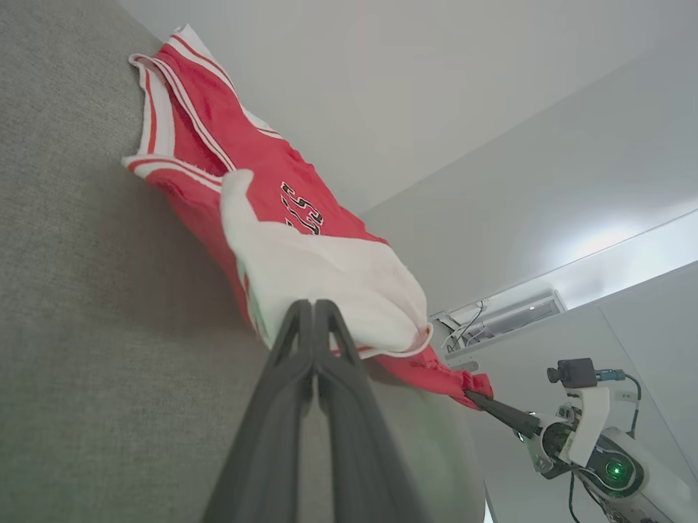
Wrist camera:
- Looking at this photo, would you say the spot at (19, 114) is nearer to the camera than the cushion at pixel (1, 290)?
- no
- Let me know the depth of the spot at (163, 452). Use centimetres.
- 15.3 cm
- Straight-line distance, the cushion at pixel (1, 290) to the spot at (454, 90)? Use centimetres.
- 68.0 cm
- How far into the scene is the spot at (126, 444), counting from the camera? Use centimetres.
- 14.2 cm
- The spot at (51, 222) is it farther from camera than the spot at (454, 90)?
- no
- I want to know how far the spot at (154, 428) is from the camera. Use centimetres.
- 15.4 cm
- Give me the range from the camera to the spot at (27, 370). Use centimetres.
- 12.2 cm
